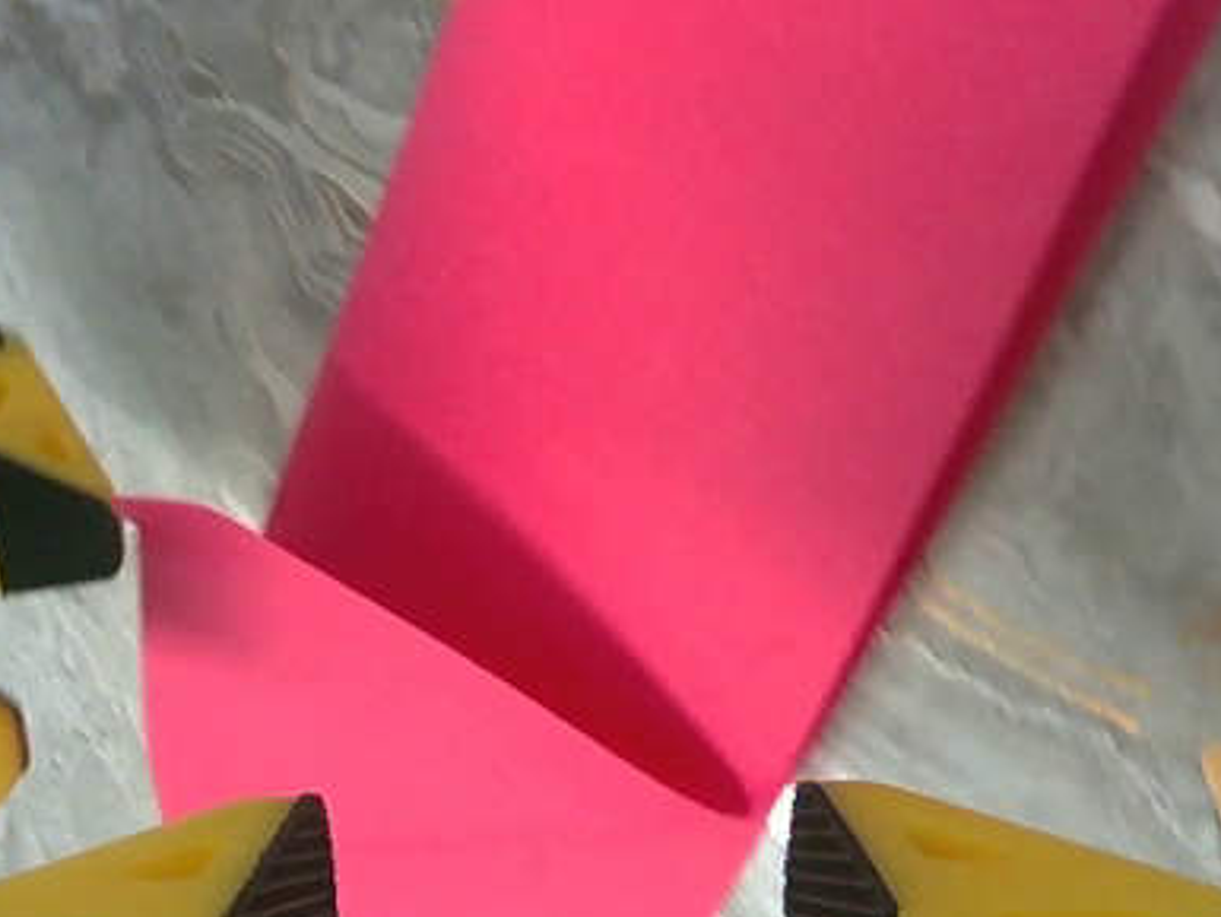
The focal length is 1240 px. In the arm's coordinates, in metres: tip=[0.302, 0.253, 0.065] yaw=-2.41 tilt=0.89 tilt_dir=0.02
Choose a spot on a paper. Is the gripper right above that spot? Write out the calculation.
Paper: pixel (807, 74)
Where the gripper would land: (890, 742)
Offset right in the picture ≈ -0.003 m
Offset up in the picture ≈ 0.071 m
Picture right, in the arm's axes = (cos(yaw), sin(yaw)) = (cos(-2.41), sin(-2.41)) = (-0.744, -0.668)
Picture up, in the arm's axes = (-sin(yaw), cos(yaw)) = (0.668, -0.744)
Move = offset right · picture right + offset up · picture up = -0.003 · (-0.744, -0.668) + 0.071 · (0.668, -0.744) = (0.050, -0.051) m
Goal = tip + move = (0.302, 0.253) + (0.050, -0.051) = (0.352, 0.202) m
Distance to move = √(0.050² + (-0.051)²) = 0.071 m
Lined up (within 0.02 m)? 0.071 ≥ 0.02, so no
